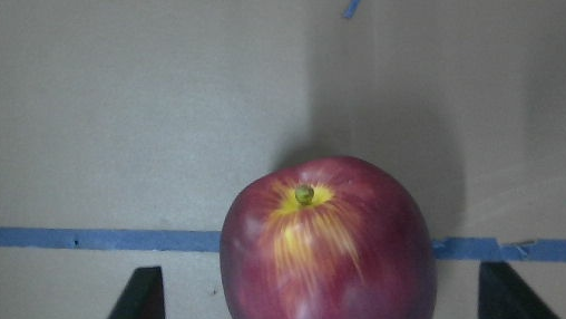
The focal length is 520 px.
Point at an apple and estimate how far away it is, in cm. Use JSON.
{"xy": [328, 264], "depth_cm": 15.9}
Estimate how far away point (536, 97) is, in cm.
20.5
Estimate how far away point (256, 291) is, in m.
0.17
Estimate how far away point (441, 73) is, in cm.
20.9
